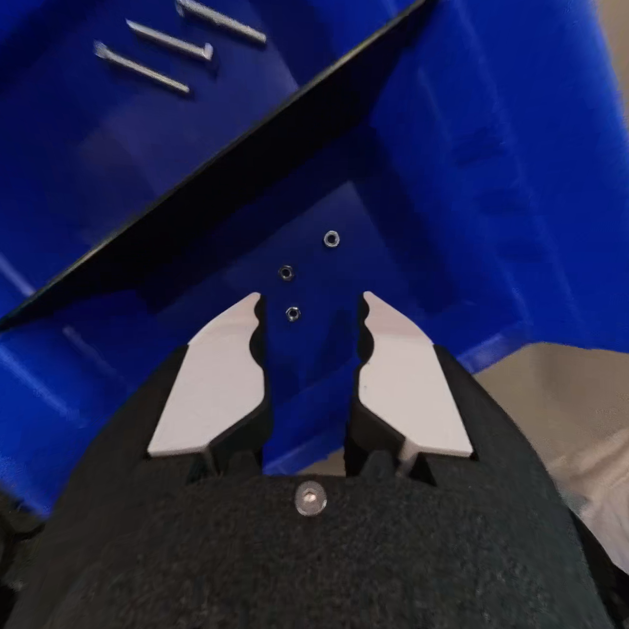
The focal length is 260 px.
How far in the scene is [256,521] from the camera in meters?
0.046

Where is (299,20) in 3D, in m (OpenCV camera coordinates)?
(-0.008, -0.155, 0.139)

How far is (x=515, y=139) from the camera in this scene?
3.46 inches

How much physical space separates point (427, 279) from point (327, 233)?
7.4 centimetres

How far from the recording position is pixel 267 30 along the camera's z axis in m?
0.140

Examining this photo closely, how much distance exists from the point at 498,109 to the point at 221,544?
0.448 ft

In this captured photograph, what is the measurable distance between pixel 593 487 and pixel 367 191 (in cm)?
54.2

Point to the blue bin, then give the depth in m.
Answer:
(476, 170), 0.108 m

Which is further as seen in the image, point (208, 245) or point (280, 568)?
point (208, 245)

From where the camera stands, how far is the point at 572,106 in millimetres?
71

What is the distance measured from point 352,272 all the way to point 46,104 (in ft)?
0.644

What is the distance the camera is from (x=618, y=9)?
14.3 cm

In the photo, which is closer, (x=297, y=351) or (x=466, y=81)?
(x=466, y=81)

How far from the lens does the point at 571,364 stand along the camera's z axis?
0.201 meters

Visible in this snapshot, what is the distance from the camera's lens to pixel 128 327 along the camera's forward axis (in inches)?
6.26

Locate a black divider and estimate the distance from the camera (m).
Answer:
(238, 163), 0.103 m

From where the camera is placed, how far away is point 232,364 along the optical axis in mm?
84

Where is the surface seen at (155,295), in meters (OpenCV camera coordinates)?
(-0.106, -0.013, 0.175)

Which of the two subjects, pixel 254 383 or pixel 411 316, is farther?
pixel 411 316
